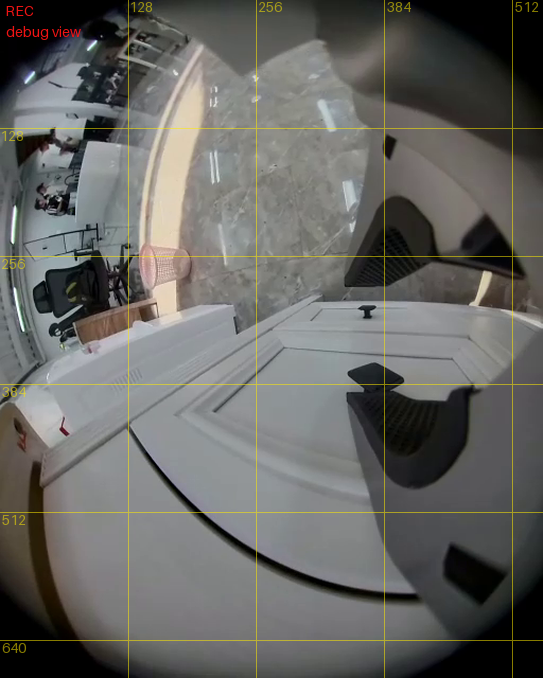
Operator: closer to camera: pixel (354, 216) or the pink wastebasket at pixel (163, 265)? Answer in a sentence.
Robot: Between pixel (354, 216) and the pink wastebasket at pixel (163, 265), the one closer to the camera is pixel (354, 216).
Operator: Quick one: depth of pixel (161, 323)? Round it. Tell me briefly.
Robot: The camera sees pixel (161, 323) at a depth of 62 cm.
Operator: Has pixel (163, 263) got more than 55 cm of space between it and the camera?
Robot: yes
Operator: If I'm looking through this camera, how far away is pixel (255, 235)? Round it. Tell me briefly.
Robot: The depth of pixel (255, 235) is 65 cm.
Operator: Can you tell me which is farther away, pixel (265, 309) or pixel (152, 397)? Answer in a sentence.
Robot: Between pixel (265, 309) and pixel (152, 397), the more distant from the lens is pixel (265, 309).
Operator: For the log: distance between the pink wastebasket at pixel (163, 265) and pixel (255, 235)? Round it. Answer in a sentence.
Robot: The distance of the pink wastebasket at pixel (163, 265) from pixel (255, 235) is about 55 cm.
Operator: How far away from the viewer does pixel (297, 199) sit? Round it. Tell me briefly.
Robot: The distance between the lens and pixel (297, 199) is 51 cm.
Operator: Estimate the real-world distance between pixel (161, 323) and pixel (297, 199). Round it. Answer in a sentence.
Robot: Measured in 3D, the distance from pixel (161, 323) to pixel (297, 199) is 77 cm.
